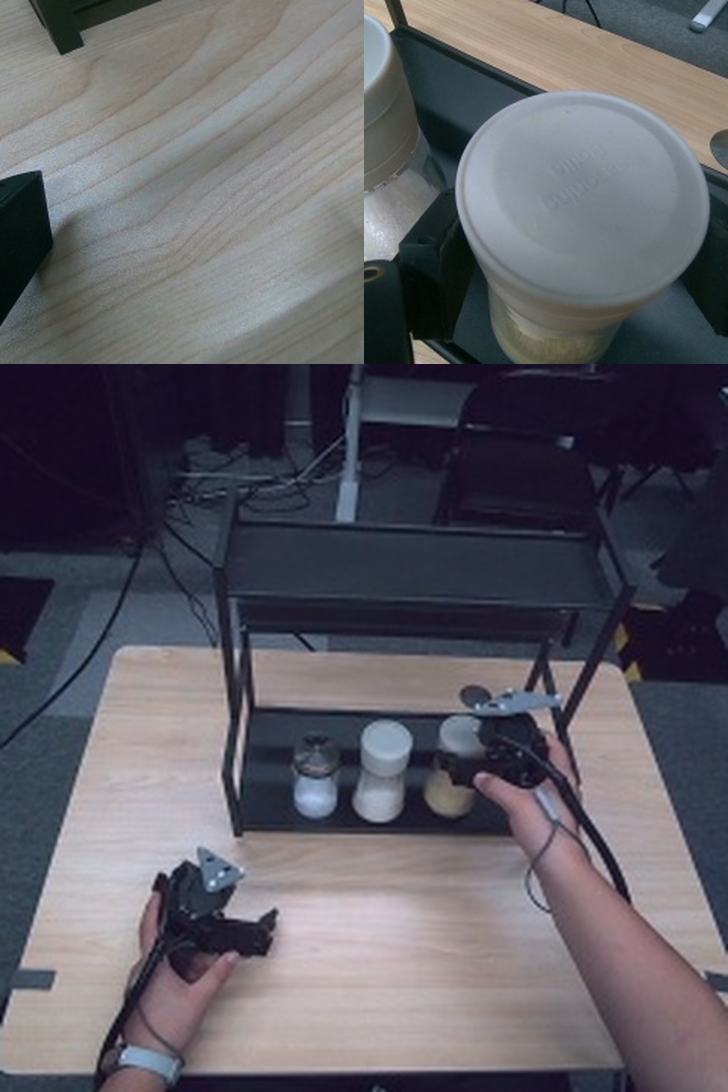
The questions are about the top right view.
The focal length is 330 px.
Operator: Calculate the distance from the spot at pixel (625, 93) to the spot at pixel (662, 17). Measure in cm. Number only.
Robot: 148.9
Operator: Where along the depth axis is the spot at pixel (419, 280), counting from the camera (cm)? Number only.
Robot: 6.9
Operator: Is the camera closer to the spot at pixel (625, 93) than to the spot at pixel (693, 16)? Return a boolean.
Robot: True
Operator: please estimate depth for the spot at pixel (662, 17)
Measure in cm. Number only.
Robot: 154.3
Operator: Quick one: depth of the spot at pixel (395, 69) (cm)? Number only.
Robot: 9.7
